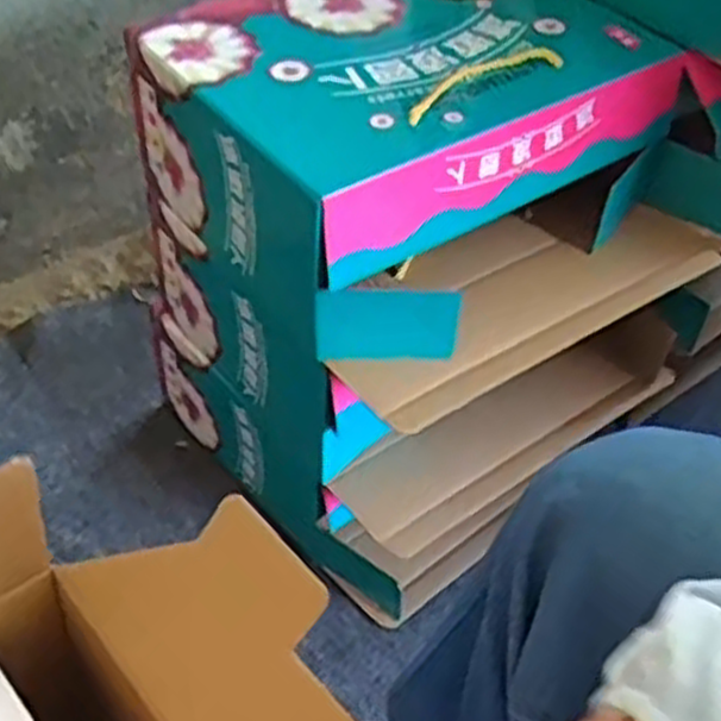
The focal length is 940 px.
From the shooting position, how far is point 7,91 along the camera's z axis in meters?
0.92

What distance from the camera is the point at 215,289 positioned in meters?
0.77

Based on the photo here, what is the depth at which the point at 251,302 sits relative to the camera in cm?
71.1

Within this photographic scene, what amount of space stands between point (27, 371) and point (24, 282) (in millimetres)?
121

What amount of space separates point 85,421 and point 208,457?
0.440 feet

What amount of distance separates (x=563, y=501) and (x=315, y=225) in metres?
0.27

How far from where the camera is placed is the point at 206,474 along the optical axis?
0.94m

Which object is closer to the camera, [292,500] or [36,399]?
[292,500]

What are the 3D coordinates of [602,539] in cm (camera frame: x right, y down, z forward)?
(9.2, 6.8, 36.3)

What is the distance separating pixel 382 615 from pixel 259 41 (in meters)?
0.49

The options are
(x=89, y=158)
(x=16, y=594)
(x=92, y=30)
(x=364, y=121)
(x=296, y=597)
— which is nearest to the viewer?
(x=296, y=597)

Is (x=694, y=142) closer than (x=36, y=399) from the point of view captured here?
Yes

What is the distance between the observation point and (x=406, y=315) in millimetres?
617

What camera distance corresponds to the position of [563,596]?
37.4cm

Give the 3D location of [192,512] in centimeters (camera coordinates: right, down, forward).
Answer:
(-16.4, 14.8, 91.7)

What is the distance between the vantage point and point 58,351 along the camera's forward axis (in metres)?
1.03

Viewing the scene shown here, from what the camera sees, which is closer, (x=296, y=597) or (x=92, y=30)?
(x=296, y=597)

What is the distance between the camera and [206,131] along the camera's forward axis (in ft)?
2.12

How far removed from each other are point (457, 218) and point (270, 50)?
0.18 metres

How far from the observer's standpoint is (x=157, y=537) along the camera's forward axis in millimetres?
902

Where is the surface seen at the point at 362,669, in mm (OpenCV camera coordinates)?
(1, 262, 804)

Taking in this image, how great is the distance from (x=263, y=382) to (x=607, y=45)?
366 millimetres

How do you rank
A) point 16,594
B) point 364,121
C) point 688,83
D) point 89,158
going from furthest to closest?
point 89,158 → point 688,83 → point 364,121 → point 16,594
